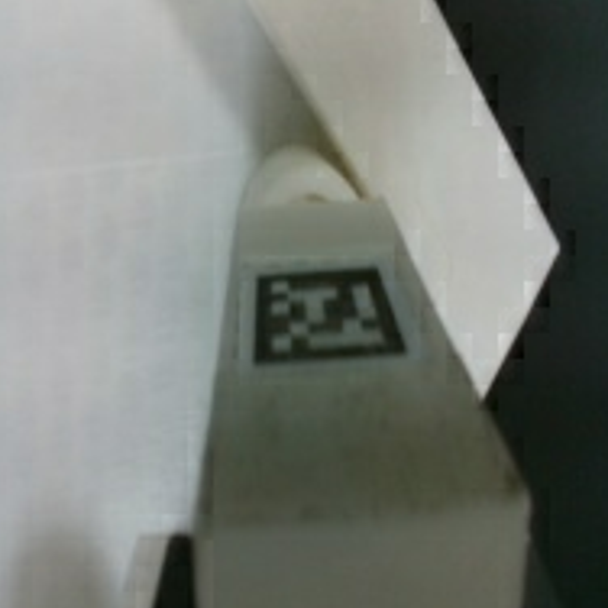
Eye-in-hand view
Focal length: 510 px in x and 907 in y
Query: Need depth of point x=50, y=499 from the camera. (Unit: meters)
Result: 0.146 meters.
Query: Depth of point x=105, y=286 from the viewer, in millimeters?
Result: 139 millimeters.
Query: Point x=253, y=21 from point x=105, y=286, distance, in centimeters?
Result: 5.7 centimeters.
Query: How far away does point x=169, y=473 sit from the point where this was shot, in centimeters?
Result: 15.0 centimeters.
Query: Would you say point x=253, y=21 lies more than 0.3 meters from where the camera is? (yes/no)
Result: No.
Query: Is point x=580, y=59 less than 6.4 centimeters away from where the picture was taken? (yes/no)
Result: No.
